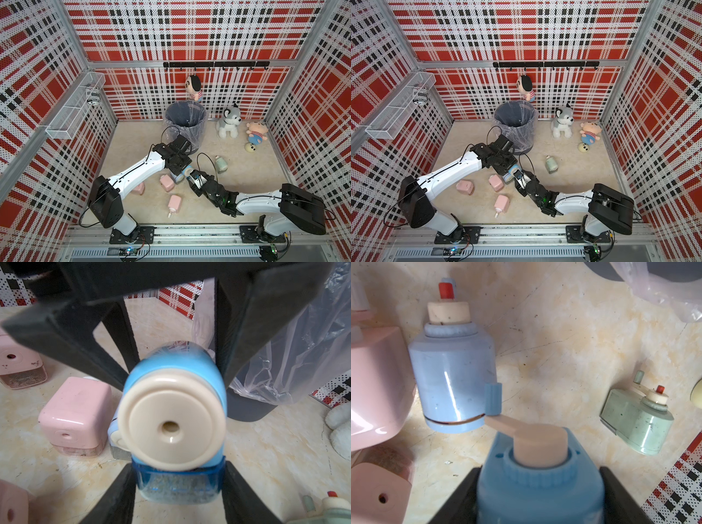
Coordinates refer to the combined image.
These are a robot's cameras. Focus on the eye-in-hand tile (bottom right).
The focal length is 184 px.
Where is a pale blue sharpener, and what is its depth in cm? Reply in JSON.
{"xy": [452, 378], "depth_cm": 11.5}
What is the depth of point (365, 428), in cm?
11.6
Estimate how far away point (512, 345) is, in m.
0.218
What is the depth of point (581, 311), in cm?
23.9
